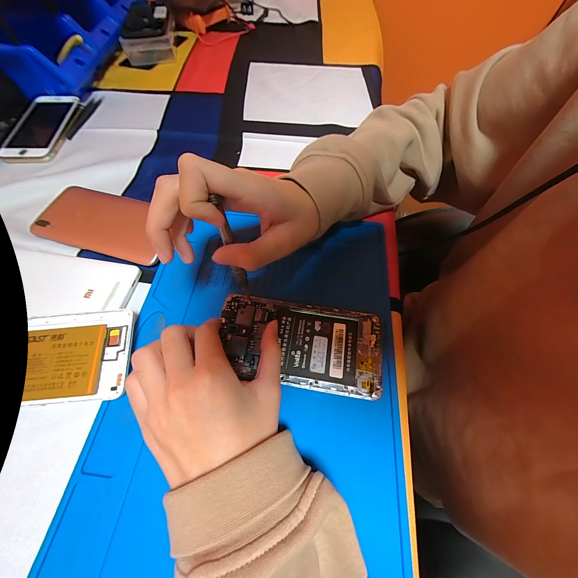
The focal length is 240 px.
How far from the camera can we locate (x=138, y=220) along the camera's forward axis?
10.38 inches

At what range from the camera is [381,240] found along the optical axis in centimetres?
25.5

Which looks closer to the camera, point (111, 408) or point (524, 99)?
point (111, 408)

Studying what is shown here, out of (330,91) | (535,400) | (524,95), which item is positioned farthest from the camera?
(330,91)

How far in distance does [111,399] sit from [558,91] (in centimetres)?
43.3

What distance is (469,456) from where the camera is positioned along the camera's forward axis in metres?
0.213

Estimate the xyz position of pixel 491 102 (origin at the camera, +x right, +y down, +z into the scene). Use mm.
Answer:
(199, -184, 240)

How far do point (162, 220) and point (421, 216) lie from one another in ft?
1.788

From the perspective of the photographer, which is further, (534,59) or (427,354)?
(427,354)

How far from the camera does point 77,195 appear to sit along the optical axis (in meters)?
0.282

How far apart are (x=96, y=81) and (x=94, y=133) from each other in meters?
0.169

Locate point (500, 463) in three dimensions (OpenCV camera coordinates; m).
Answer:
(0.161, 0.133, 0.186)

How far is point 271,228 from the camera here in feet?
0.566

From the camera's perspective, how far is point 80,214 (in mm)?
268

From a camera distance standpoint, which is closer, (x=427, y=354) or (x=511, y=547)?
(x=511, y=547)

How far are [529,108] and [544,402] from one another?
0.824ft

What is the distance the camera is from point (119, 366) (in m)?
0.196

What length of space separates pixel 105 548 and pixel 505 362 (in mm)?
337

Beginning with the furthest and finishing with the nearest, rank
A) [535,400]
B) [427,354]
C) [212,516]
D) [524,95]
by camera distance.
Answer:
[427,354], [524,95], [535,400], [212,516]

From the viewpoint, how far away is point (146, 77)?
0.449m

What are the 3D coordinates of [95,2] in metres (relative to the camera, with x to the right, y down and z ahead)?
(-0.349, -0.515, 0.439)

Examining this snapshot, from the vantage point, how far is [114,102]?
0.408 meters

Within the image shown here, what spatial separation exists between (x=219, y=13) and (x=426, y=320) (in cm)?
71.4
